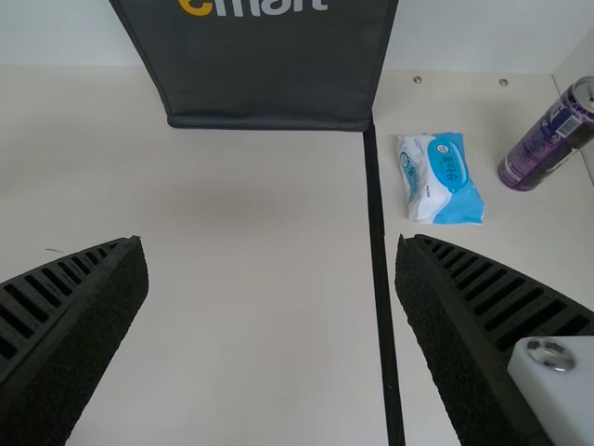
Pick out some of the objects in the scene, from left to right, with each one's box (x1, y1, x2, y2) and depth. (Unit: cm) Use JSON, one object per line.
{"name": "black emart bag", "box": [110, 0, 397, 130], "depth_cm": 44.5}
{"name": "blue white wipes pack", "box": [396, 133, 484, 224], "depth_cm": 43.9}
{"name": "purple can", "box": [498, 76, 594, 191], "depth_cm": 39.1}

